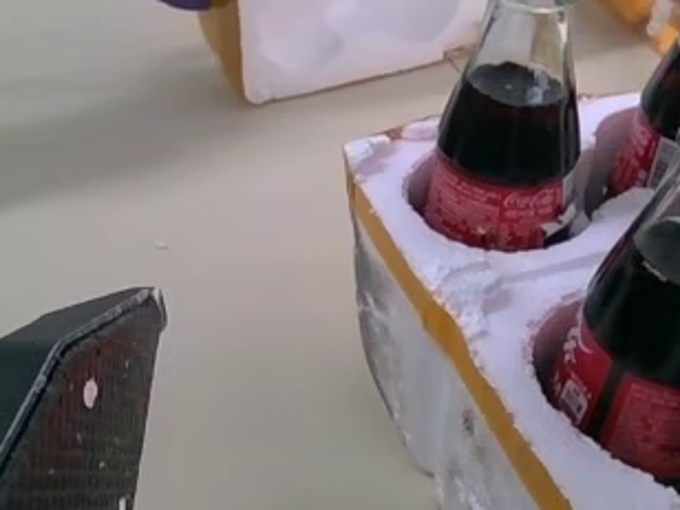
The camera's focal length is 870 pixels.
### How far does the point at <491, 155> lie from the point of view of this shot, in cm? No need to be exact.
~27 cm

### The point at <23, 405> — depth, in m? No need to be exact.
~0.07 m

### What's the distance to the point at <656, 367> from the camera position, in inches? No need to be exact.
~8 in

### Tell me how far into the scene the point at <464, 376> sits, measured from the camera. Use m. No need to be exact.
~0.25 m

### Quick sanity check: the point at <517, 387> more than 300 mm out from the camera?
no

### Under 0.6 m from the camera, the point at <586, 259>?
yes

